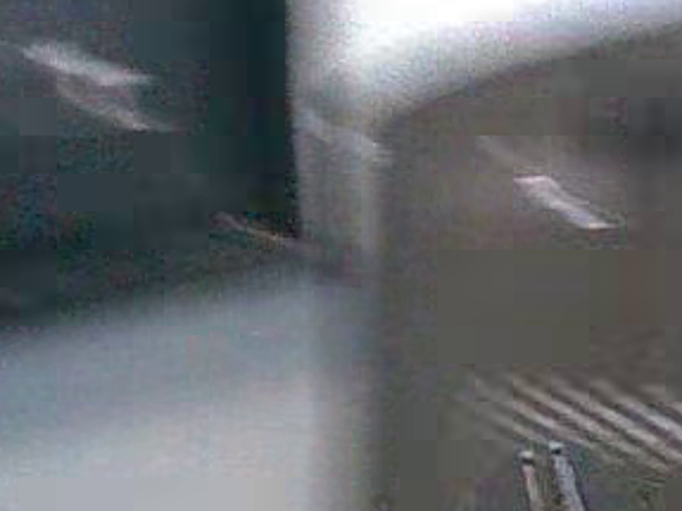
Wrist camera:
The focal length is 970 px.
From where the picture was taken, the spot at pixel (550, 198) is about 0.38m away.
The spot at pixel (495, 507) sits 0.09m from the camera.
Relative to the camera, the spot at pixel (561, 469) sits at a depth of 0.09m.
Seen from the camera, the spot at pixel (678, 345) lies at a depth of 0.34m.
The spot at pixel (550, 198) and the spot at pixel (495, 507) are 0.30m apart.
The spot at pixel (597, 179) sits 0.37m from the camera.
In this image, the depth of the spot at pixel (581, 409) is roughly 0.37m.
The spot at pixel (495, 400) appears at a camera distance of 0.41m.
